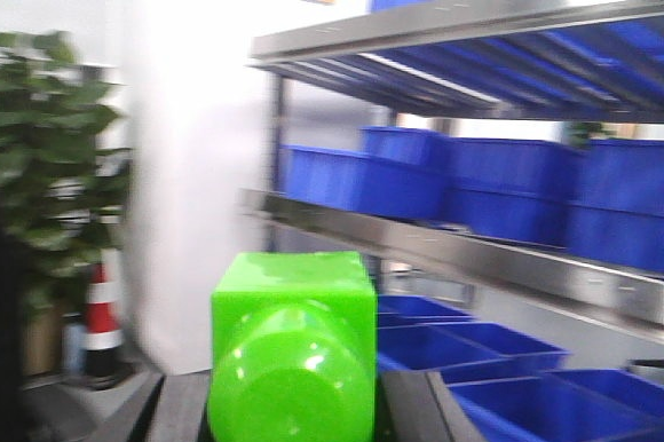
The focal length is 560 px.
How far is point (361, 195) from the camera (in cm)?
170.1
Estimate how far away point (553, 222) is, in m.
1.82
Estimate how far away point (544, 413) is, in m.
1.73
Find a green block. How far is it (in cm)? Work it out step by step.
Pixel: (292, 366)
Edge pixels: (207, 399), (375, 402)
Apparent span = √((375 − 207)² + (402 − 399)²) = 168 px
Physical span ≈ 2.7 cm
Distance from the camera = focal length × physical span / apparent span = 560 × 2.7 / 168 = 9.0 cm
